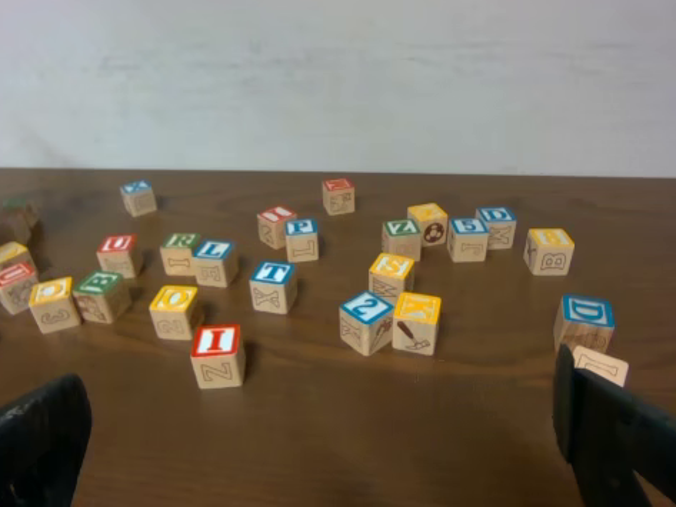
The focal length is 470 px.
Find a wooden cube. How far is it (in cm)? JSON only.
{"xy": [219, 359], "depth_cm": 29.7}
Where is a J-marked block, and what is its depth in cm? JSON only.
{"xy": [366, 313], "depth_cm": 32.3}
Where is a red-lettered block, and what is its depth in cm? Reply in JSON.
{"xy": [117, 252], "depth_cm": 41.4}
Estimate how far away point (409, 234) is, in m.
0.411
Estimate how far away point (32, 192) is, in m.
0.627
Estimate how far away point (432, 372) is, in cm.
31.4
